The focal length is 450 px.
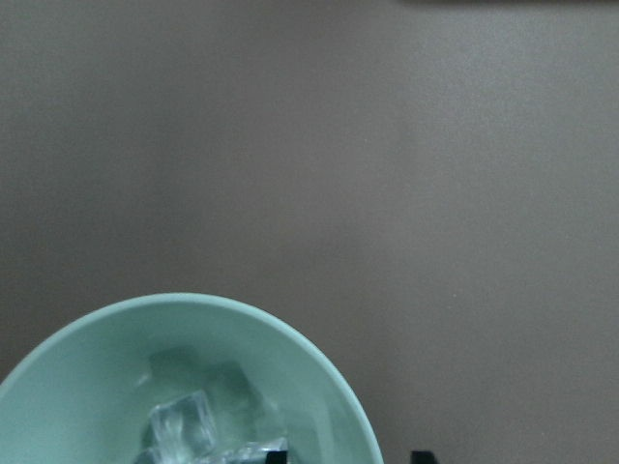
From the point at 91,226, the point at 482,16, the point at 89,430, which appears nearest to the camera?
the point at 89,430

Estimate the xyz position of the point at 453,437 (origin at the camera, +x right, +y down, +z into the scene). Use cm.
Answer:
(5.8, 8.5, 18.3)

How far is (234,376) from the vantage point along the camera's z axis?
18.4cm

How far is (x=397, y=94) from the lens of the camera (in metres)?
0.22

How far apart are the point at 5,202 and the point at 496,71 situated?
9.58 inches

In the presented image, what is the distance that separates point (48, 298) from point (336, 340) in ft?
0.42

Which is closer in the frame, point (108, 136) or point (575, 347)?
point (575, 347)

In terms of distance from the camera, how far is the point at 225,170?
0.691 ft

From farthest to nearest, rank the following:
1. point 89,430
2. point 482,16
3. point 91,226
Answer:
point 482,16, point 91,226, point 89,430

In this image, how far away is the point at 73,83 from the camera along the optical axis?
222 millimetres

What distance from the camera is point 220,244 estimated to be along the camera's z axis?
7.98 inches

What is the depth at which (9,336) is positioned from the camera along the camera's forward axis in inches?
7.66

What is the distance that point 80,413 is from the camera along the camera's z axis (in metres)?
0.17

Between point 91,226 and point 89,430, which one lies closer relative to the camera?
point 89,430

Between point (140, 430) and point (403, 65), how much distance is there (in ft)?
0.67

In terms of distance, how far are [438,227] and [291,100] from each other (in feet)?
0.30

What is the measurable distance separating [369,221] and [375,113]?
54mm

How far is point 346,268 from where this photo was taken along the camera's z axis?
19.9cm

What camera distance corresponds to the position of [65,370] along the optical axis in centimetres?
16.0

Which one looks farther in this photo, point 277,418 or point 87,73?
point 87,73

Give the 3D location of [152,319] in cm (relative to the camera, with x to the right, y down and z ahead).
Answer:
(-6.0, 3.4, 17.0)

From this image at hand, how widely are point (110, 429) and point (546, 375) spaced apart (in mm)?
179

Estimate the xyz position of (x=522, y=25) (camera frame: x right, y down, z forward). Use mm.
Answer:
(107, -104, 225)
